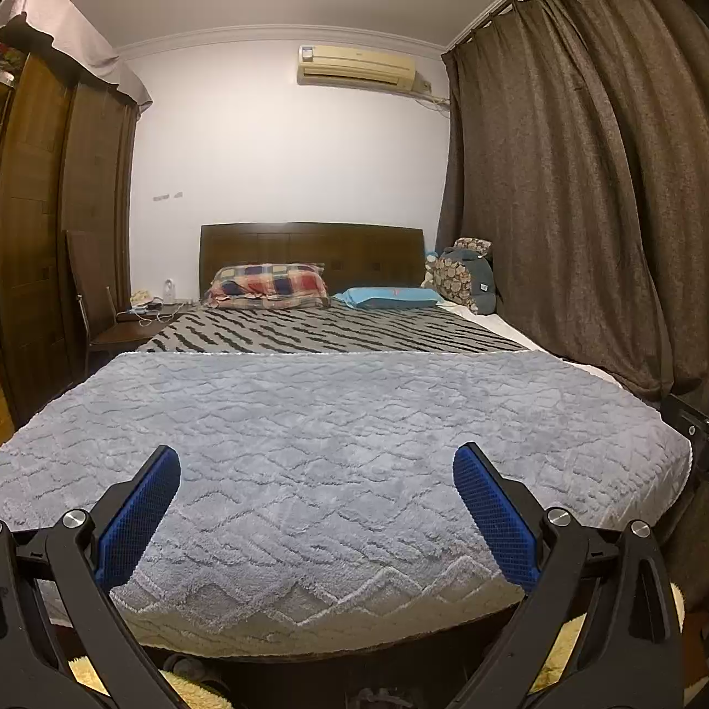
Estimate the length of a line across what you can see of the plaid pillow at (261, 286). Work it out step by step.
Physical size ~ 64.0 cm
Edges: (209, 286), (326, 286)
Size in the image = 326 - 209 = 117 px
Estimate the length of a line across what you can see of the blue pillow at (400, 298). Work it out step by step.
Physical size ~ 62.1 cm
Edges: (337, 298), (442, 298)
Size in the image = 442 - 337 = 105 px
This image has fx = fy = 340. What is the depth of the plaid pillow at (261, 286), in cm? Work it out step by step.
Depth = focal length * physical size / size in the image = 340 * 64.0 / 117 = 186.0 cm
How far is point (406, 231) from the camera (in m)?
2.159
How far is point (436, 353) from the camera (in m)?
1.020
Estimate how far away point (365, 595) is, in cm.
29.9
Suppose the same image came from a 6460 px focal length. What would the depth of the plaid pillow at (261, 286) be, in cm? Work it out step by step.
Depth = focal length * physical size / size in the image = 6460 * 64.0 / 117 = 3533.7 cm
